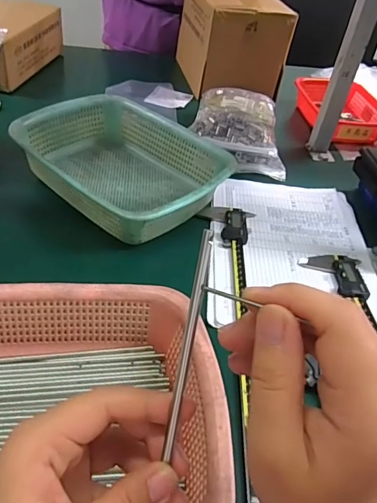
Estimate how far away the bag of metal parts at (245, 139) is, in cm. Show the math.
Edge pixels: (190, 128), (274, 128)
Real size: about 15.0 cm
Apparent size = 274 - 190 = 84 px
Focal length: about 440 px
Distance from the camera = focal length * real size / apparent size = 440 * 15.0 / 84 = 78.6 cm
